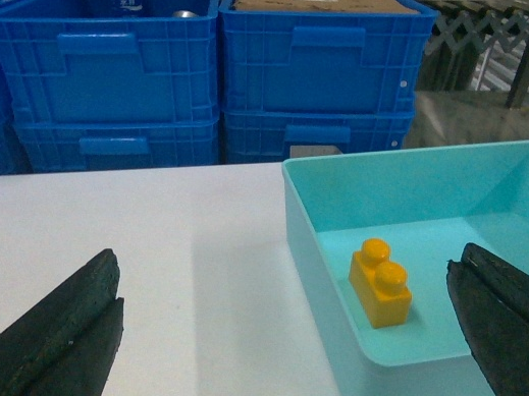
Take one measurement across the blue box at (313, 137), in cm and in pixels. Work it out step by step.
Real size ≈ 29.7 cm
Edges: (226, 137), (403, 137)
Size in the image = 403 - 226 = 177 px
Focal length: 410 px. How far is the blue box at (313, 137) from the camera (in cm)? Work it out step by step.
Depth = focal length * real size / size in the image = 410 * 29.7 / 177 = 68.8 cm
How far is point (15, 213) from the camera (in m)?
0.524
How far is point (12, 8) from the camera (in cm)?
59.3
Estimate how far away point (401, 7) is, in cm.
68.3
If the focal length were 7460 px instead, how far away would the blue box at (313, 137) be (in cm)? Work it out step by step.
Depth = focal length * real size / size in the image = 7460 * 29.7 / 177 = 1251.8 cm
